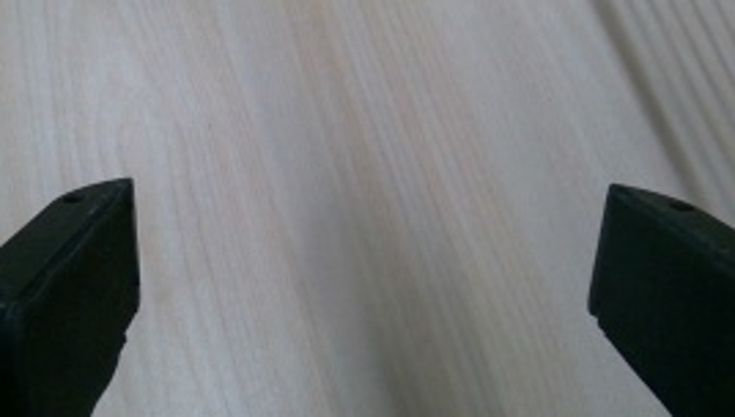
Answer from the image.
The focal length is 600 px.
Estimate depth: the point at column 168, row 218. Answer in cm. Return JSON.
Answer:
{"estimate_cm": 16.3}
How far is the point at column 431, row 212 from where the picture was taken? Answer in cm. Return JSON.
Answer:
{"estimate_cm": 16.0}
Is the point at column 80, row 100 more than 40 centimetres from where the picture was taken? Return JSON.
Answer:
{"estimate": false}
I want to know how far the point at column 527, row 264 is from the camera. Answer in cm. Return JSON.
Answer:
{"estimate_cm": 15.7}
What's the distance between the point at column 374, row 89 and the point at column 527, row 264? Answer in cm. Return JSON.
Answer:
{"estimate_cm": 6.1}
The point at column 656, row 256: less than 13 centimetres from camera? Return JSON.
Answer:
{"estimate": true}
